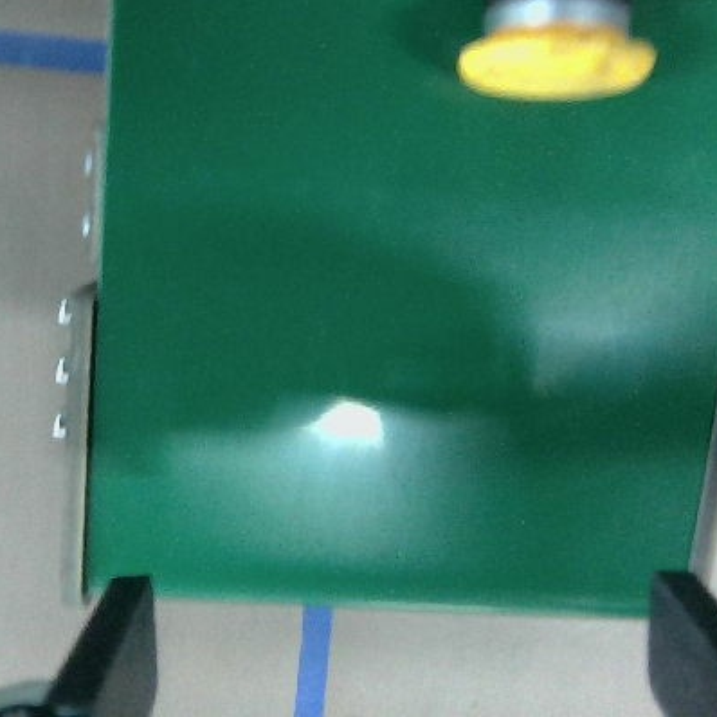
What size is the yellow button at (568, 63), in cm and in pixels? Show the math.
True size ~ 4.3 cm
Edge pixels: (458, 63), (654, 63)
Apparent size = 654 - 458 = 196 px
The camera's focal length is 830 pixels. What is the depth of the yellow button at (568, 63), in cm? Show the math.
Depth = focal length * true size / apparent size = 830 * 4.3 / 196 = 18.2 cm
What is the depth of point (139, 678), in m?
0.133
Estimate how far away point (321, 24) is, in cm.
18.5
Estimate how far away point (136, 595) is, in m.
0.136
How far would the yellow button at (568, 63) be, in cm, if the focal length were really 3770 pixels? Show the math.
Depth = focal length * true size / apparent size = 3770 * 4.3 / 196 = 82.7 cm
